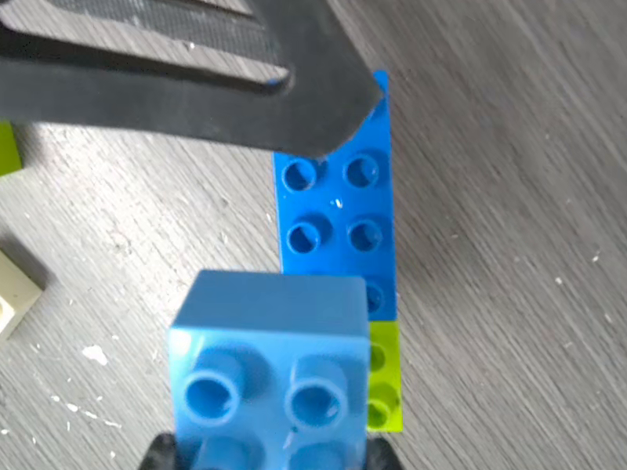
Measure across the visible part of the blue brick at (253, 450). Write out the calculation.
True size ≈ 2.9 cm
Endpoints: (178, 450), (364, 450)
Size in the image = 364 - 178 = 186 px
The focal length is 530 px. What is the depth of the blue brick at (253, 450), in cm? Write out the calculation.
Depth = focal length · true size / size in the image = 530 · 2.9 / 186 = 8.3 cm
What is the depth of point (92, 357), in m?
0.227
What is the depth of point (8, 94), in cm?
7.7
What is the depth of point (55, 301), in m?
0.225
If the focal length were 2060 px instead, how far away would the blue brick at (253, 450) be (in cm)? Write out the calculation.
Depth = focal length · true size / size in the image = 2060 · 2.9 / 186 = 32.1 cm
